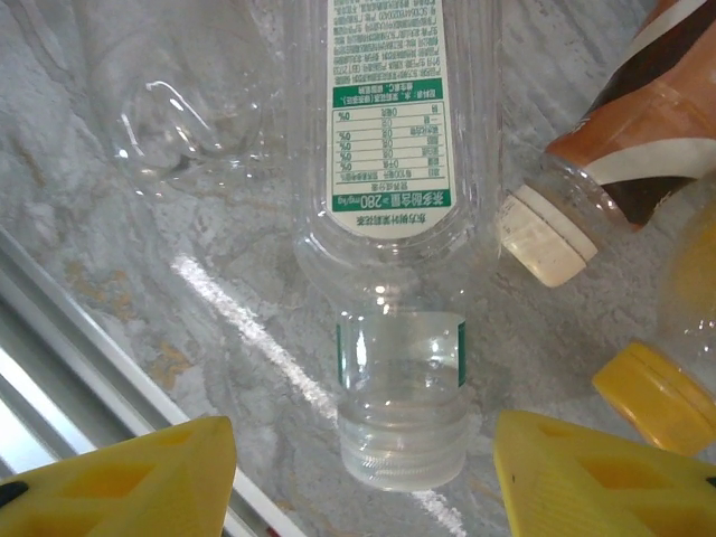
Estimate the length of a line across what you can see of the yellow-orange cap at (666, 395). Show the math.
True span ≈ 1.9 cm
Edge pixels: (635, 427), (687, 375)
Span in the image = √((687 - 635)² + (427 - 375)²) = 74 px
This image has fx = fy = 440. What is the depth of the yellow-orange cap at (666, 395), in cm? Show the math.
Distance = focal length × true span / span in the image = 440 × 1.9 / 74 = 11.3 cm
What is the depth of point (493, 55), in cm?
15.7
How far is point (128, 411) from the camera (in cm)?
18.5
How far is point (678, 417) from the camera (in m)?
0.111
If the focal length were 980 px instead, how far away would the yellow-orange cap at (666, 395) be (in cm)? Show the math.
Distance = focal length × true span / span in the image = 980 × 1.9 / 74 = 25.2 cm
